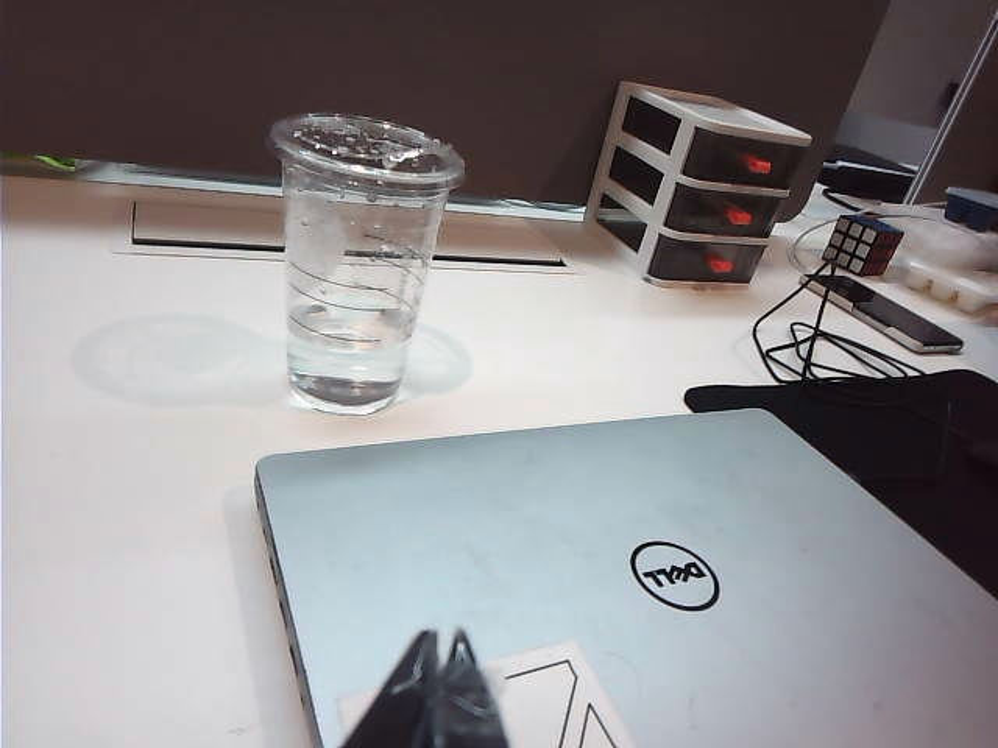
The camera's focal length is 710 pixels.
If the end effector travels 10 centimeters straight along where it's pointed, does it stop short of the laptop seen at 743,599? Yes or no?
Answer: Yes
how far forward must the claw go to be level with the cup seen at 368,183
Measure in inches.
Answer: About 10.1 inches
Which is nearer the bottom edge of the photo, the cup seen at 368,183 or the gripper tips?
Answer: The gripper tips
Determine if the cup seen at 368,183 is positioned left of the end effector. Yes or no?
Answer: Yes
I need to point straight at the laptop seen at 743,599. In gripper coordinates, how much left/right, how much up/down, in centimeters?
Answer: Right by 10.8 centimeters / down by 15.5 centimeters
